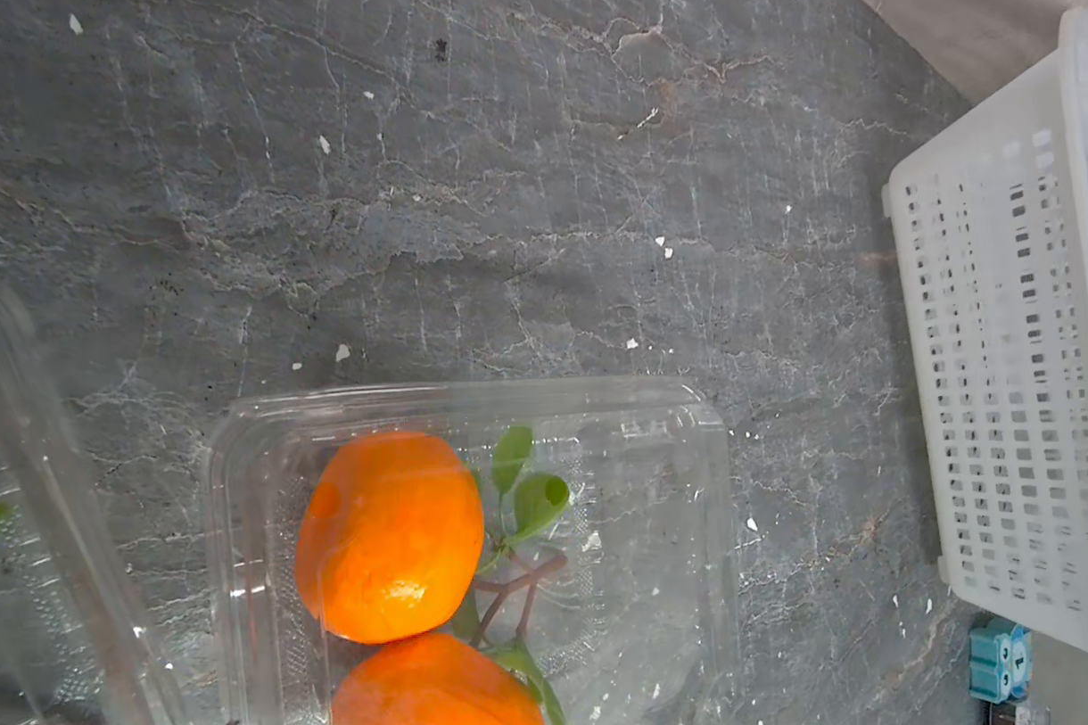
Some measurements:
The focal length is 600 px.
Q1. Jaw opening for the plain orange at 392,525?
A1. Somewhere near 2.1 inches.

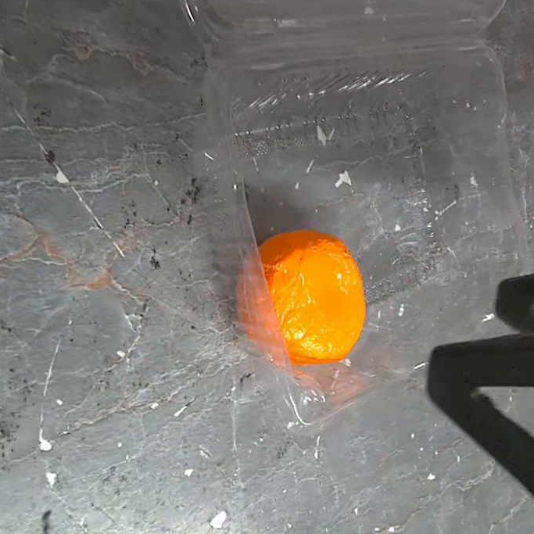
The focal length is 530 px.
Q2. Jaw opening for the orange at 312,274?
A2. Somewhere near 1.6 inches.

